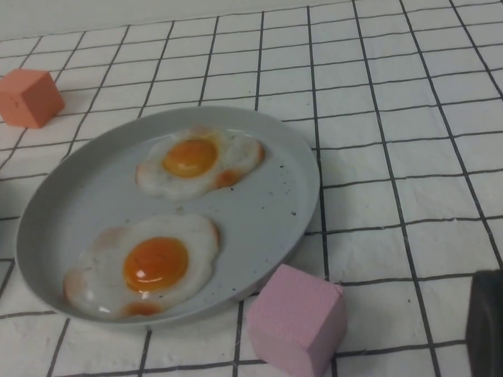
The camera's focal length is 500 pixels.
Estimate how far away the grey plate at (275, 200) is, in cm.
29.4
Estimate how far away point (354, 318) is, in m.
0.257
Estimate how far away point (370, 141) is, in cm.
36.0
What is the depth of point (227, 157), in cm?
35.1
